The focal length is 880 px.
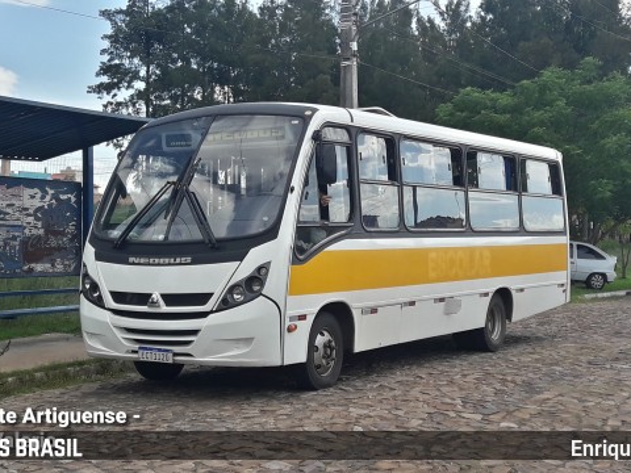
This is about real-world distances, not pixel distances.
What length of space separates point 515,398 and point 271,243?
3056 mm

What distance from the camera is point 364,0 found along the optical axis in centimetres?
5405

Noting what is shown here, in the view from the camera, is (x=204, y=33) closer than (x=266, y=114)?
No

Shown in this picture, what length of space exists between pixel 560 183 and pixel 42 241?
8.85m

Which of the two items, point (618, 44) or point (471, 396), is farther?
point (618, 44)

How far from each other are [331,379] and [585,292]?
21.0 metres

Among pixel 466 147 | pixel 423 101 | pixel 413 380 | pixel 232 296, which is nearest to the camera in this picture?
pixel 232 296

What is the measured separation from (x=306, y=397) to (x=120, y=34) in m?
48.1

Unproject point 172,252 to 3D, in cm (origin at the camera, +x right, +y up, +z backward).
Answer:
(-142, -16, -875)

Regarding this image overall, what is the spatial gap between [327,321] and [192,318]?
1.62 meters

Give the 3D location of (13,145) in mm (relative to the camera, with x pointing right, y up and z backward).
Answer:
(-4563, 1382, -13244)

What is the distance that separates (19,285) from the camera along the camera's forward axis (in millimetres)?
15493

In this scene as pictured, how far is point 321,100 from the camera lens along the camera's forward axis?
45.9m

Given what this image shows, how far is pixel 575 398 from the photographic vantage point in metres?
9.21

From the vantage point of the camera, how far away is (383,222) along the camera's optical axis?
10.5m

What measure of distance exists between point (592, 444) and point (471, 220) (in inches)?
224

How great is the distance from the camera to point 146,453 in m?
6.70

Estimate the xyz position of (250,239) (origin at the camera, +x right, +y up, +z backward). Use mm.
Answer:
(-638, -32, -8617)

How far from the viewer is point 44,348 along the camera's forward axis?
1192 centimetres

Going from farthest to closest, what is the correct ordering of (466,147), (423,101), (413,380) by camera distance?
(423,101) > (466,147) > (413,380)

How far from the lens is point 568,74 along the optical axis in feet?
103

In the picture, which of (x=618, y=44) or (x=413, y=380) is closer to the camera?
(x=413, y=380)

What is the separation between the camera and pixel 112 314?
8934 millimetres
